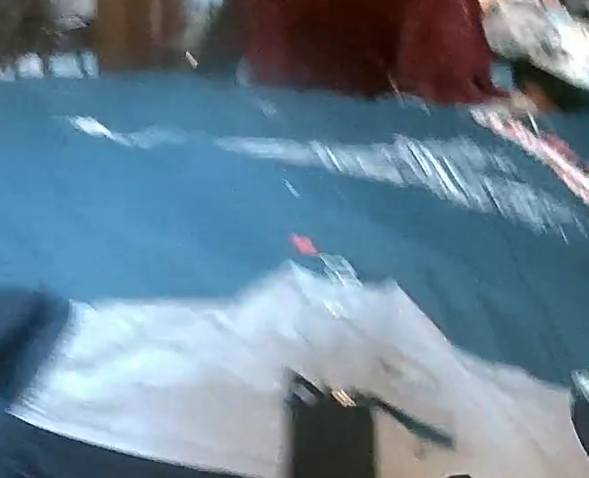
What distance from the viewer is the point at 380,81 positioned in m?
1.353

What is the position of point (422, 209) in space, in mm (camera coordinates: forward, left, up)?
(727, -171, 43)

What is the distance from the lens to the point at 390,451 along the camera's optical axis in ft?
1.150

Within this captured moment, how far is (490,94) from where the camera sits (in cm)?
132.2

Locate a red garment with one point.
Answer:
[358, 6]

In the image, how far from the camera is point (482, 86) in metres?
1.301

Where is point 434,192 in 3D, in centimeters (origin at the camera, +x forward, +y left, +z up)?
(78.2, -20.2, 7.2)

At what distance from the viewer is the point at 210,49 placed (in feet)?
5.471

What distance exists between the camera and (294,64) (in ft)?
4.558

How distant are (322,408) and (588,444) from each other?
0.739 feet

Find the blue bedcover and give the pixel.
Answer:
[162,210]

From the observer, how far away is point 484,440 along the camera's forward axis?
1.227ft

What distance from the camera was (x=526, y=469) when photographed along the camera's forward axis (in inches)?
13.86
